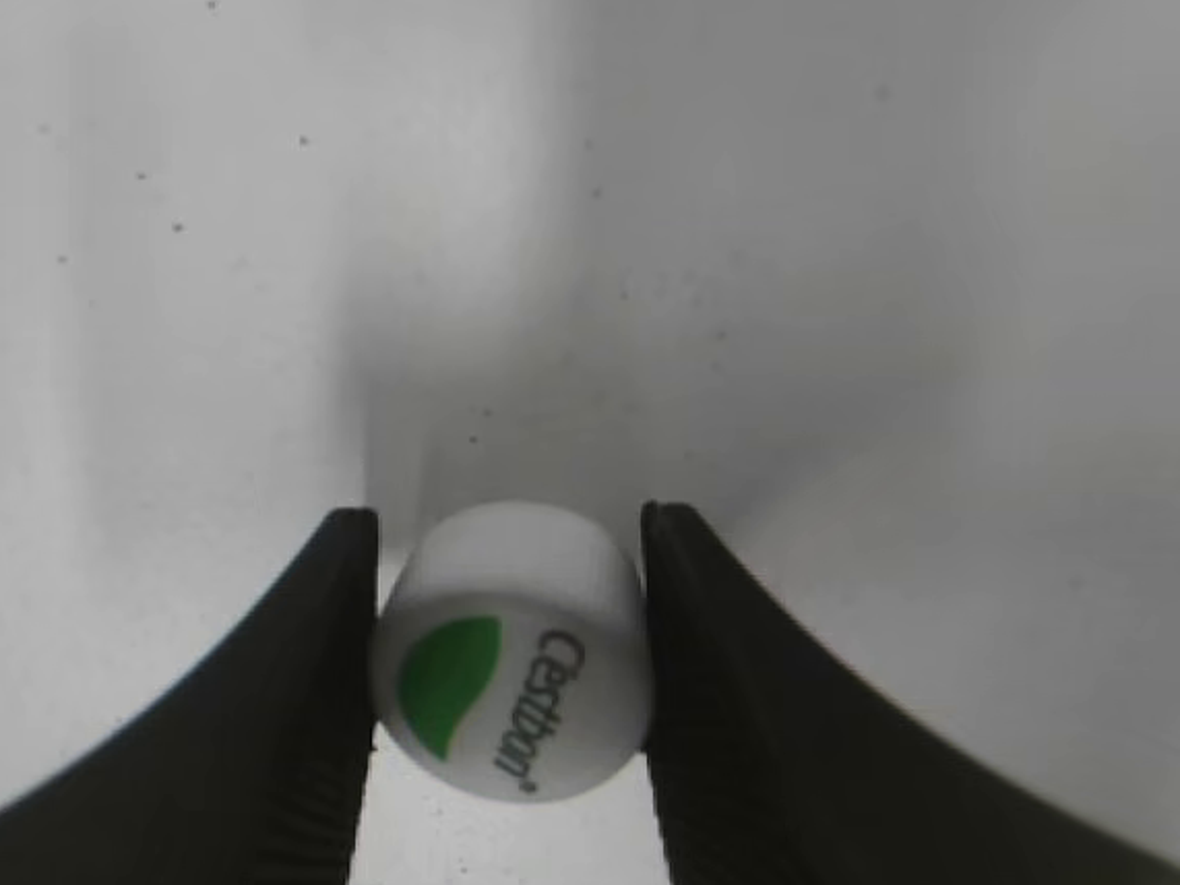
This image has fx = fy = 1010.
Operator: Determine whether the cap is narrower than 0.07 m. Answer yes or no.
Robot: Yes.
